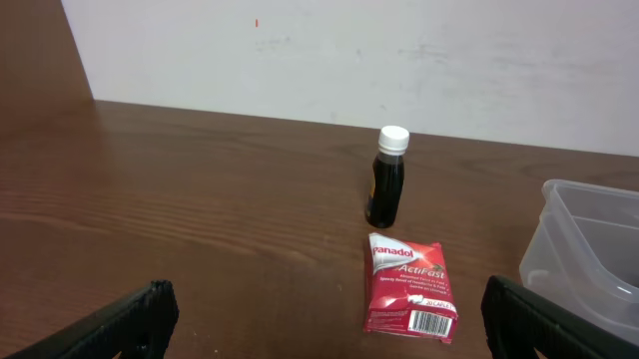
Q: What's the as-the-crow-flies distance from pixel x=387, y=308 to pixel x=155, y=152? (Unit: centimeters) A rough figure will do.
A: Approx. 42 cm
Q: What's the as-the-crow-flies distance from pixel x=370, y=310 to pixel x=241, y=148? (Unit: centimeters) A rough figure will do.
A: Approx. 35 cm
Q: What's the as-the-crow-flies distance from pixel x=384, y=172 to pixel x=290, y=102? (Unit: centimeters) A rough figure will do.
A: Approx. 32 cm
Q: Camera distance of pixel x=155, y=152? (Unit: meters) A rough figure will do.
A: Approx. 0.50 m
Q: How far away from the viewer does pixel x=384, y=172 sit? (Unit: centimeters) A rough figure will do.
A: Approx. 33 cm
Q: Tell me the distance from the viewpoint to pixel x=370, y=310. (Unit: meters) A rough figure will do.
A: Approx. 0.25 m
